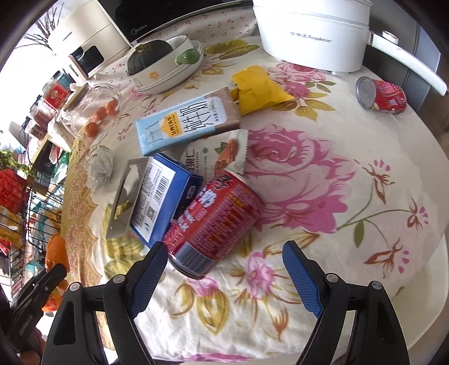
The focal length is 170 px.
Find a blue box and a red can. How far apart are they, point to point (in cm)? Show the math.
Blue box: at (169, 188), depth ≈ 15.2 cm
Red can: at (226, 208), depth ≈ 12.2 cm
Offset across the image ≈ 5.5 cm
Depth offset = 15.2 − 12.2 = 3.0 cm
Total distance = √(offset across the image² + depth offset²) = √(5.5² + 3.0²) = 6.3 cm
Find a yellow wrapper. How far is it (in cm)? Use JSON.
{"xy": [259, 93], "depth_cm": 19.4}
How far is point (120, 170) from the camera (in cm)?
24.4
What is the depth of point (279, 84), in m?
0.218
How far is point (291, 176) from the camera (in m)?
0.165
